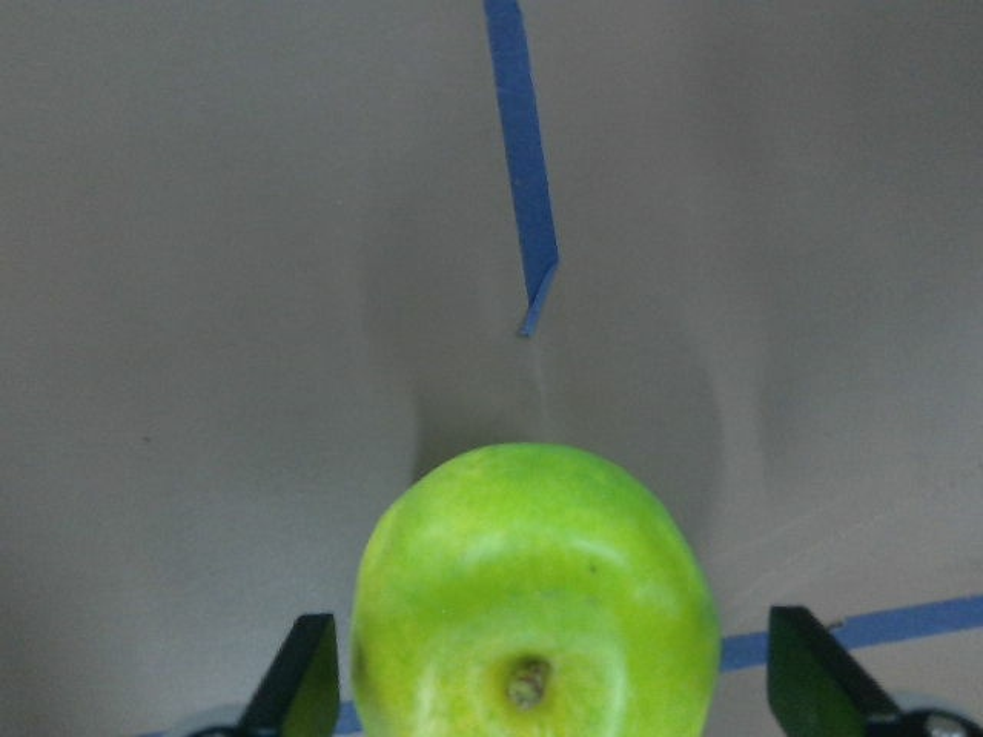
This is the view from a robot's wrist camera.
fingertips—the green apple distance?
Around 2.6 centimeters.
